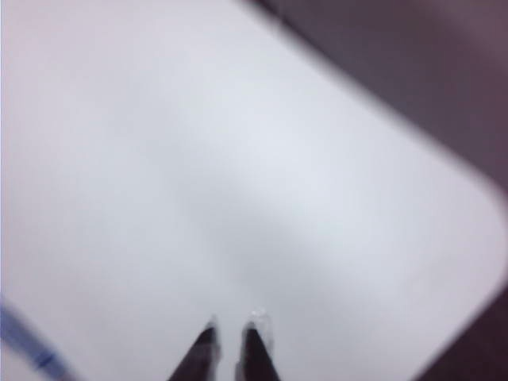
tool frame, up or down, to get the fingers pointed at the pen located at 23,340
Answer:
It's down.
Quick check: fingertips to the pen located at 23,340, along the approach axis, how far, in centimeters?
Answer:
8.2 cm in the pointing direction.
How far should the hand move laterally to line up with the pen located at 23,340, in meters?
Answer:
That's 0.144 m left.
